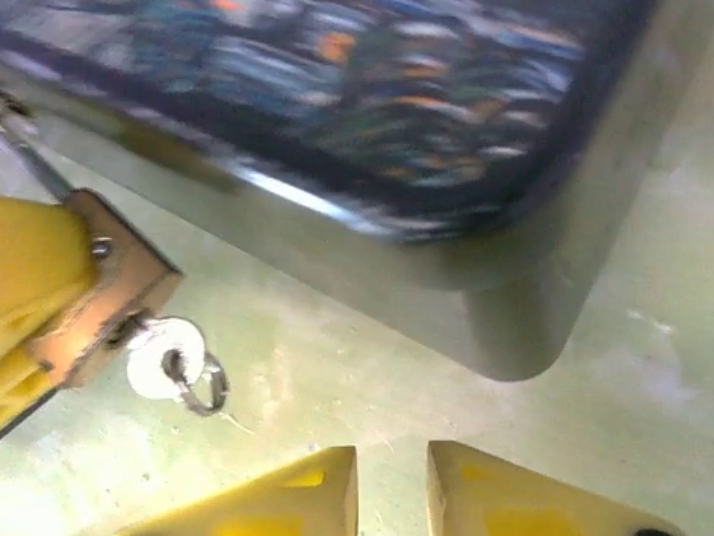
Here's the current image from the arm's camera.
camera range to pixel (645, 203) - 0.14 meters
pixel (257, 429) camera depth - 0.17 meters
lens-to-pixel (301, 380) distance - 0.16 meters
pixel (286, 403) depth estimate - 0.16 meters
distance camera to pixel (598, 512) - 0.07 meters
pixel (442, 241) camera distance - 0.07 meters
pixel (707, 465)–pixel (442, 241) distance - 0.10 meters
